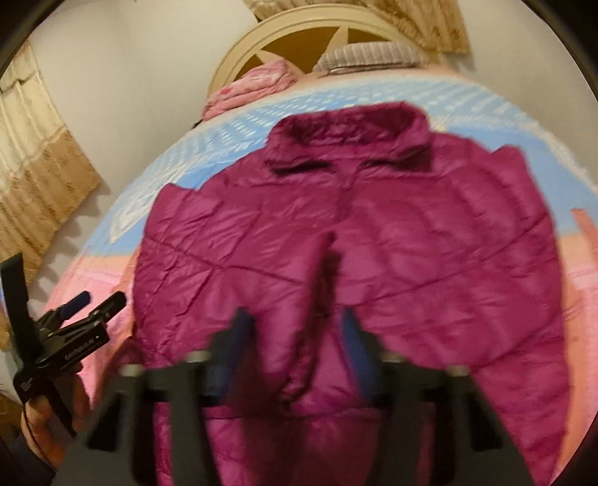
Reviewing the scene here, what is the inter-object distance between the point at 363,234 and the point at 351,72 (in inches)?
48.24

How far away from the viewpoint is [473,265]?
0.128 m

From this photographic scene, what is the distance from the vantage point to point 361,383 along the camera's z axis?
7.5cm

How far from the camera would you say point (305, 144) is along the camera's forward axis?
337mm

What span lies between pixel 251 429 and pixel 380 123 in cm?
38.5

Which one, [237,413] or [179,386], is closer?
[179,386]

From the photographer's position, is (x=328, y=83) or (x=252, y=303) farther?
(x=328, y=83)

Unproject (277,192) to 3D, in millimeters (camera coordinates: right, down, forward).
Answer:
(-16, -71, 259)

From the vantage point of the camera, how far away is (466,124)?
278mm

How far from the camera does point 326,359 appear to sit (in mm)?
124

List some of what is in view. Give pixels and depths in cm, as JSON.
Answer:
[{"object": "magenta puffer jacket", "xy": [355, 239], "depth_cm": 17.5}]

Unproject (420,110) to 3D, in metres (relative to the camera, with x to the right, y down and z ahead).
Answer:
(0.164, -0.181, 0.212)

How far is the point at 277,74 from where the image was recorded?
1038 mm

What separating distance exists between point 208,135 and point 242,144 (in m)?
0.394

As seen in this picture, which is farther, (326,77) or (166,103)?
(166,103)

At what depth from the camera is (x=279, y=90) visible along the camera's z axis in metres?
0.996

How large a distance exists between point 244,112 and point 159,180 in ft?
1.585

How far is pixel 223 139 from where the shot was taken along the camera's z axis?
619mm
